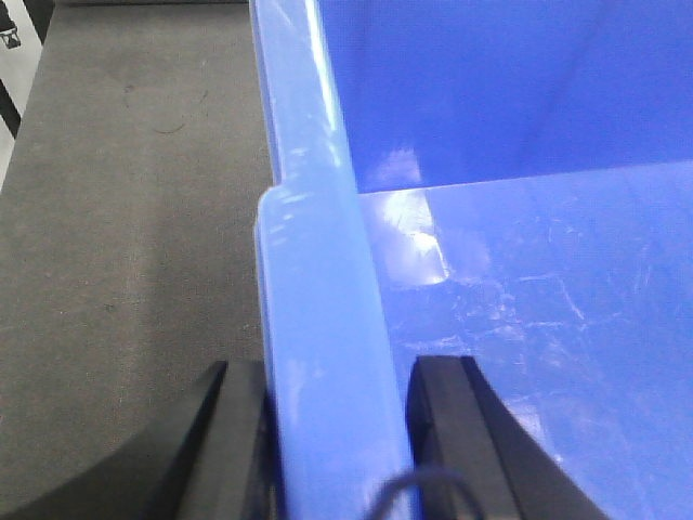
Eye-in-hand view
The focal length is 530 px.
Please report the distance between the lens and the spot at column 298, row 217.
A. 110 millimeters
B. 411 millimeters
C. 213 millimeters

A

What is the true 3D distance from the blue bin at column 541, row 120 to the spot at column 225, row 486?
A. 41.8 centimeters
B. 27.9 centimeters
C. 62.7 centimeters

B

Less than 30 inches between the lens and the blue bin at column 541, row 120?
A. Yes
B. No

A

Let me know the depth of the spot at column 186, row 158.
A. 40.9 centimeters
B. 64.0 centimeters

B

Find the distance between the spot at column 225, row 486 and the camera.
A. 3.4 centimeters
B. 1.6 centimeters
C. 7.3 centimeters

C

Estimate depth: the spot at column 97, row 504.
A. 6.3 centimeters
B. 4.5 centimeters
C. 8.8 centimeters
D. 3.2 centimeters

A

